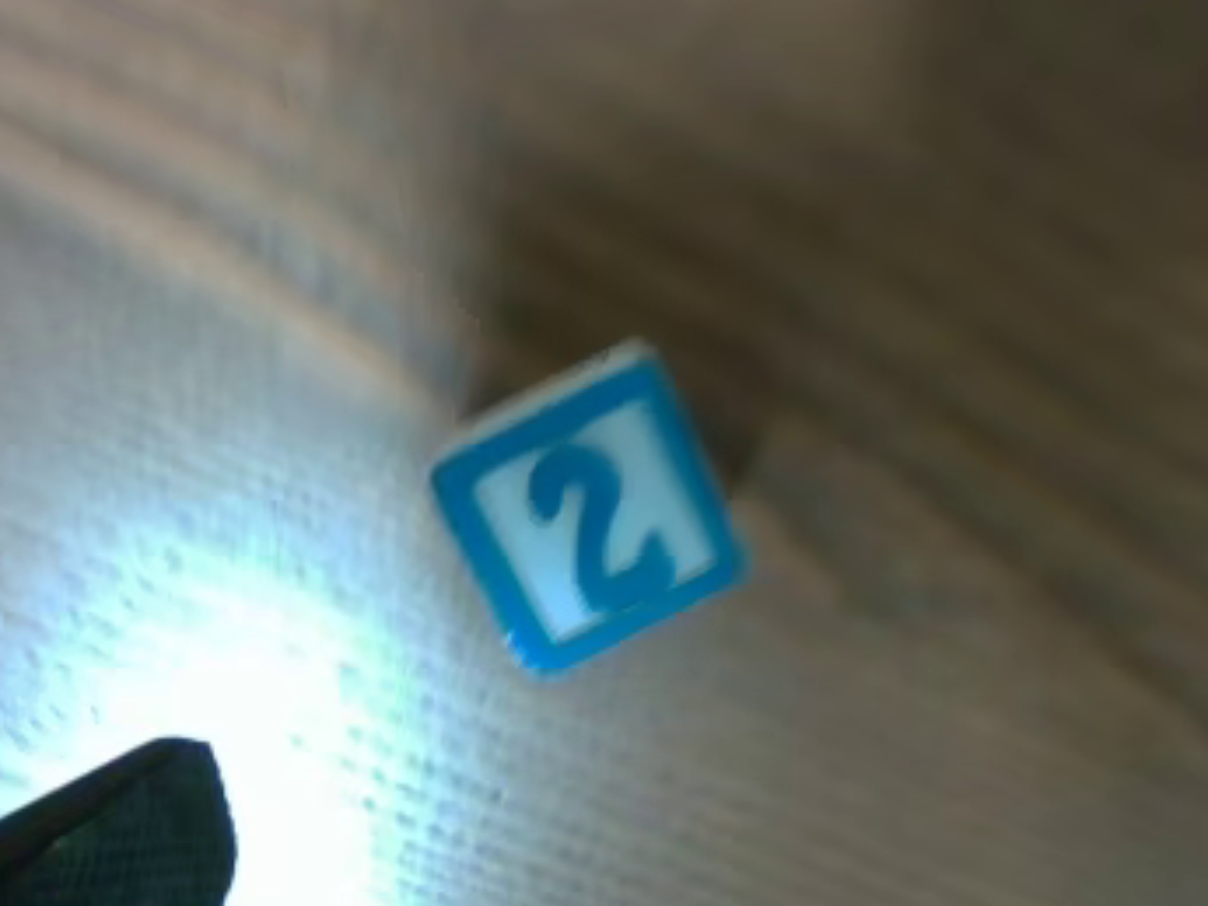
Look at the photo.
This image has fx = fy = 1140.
What would you say the width of the block near (579, 501) is? Report lengths in metres.
0.030

